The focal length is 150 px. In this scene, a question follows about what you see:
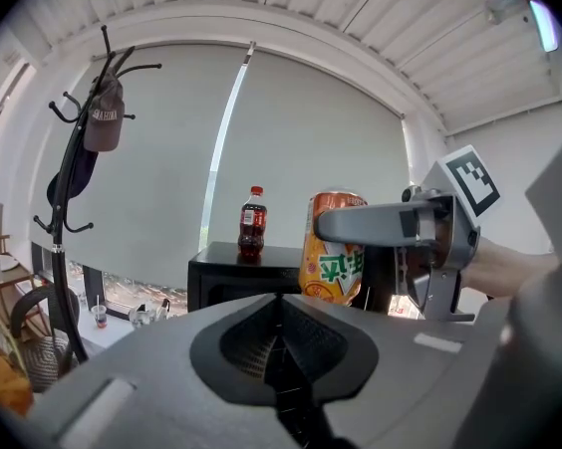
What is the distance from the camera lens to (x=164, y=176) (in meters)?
0.668

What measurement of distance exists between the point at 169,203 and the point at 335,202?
83.8 cm

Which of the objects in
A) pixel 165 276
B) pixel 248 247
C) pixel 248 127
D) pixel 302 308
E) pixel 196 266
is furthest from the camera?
pixel 248 127

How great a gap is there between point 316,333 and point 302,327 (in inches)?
0.52

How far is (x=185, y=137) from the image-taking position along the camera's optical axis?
69.6 cm

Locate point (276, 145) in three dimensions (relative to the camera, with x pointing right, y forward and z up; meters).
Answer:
(-0.027, 0.845, 0.476)

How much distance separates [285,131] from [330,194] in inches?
36.13

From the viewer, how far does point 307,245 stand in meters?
0.145

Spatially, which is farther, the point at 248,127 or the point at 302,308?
the point at 248,127

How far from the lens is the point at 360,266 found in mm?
136

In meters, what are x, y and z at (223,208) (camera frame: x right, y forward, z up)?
(-0.301, 0.760, 0.084)

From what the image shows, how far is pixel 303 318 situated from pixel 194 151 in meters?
0.920

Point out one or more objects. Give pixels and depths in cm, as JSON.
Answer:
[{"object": "orange can", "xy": [333, 250], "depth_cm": 13.0}]

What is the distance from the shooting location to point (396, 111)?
4.001 ft

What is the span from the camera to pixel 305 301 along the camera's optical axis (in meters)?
0.096

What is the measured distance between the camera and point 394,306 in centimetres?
112.8

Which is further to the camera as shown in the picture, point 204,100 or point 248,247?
point 204,100

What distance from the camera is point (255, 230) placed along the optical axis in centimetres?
33.0
